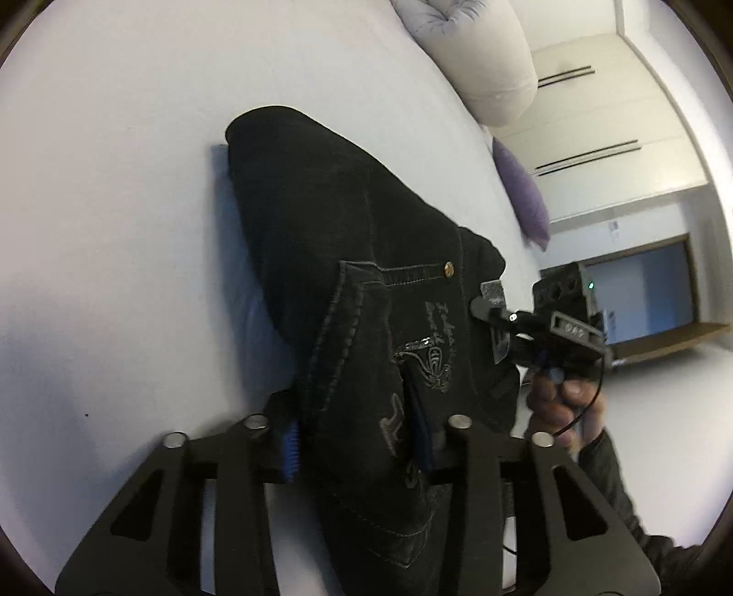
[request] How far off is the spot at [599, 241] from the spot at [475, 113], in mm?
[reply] approximately 1946 millimetres
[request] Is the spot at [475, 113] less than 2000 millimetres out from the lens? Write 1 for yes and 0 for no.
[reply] 1
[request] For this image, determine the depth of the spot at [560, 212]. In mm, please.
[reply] approximately 1851 millimetres
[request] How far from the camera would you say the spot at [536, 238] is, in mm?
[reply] approximately 856 millimetres
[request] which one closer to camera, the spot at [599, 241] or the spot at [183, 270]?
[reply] the spot at [183, 270]
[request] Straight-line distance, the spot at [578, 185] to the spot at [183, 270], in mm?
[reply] approximately 2589 millimetres
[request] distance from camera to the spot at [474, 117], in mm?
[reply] approximately 873 millimetres
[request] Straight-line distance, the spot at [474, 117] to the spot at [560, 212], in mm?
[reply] approximately 1559 millimetres
